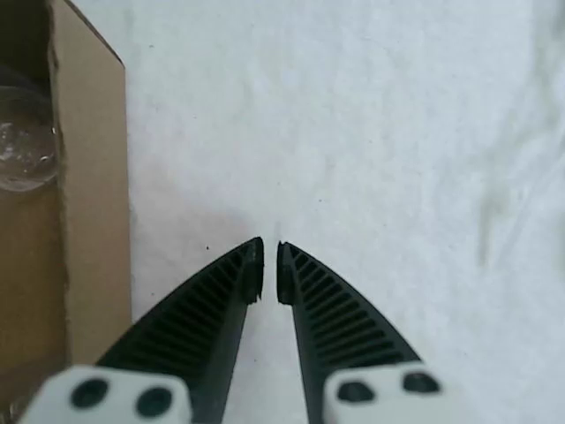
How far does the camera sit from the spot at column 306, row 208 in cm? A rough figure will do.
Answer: 16 centimeters
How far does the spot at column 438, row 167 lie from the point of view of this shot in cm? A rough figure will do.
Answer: 16 centimeters
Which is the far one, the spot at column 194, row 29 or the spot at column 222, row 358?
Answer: The spot at column 194, row 29
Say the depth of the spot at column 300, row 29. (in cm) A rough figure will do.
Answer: 16 centimeters
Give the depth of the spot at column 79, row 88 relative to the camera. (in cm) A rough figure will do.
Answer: 11 centimeters
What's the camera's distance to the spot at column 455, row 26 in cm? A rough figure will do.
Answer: 16 centimeters
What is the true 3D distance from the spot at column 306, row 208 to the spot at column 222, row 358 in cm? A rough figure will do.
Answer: 7 centimeters
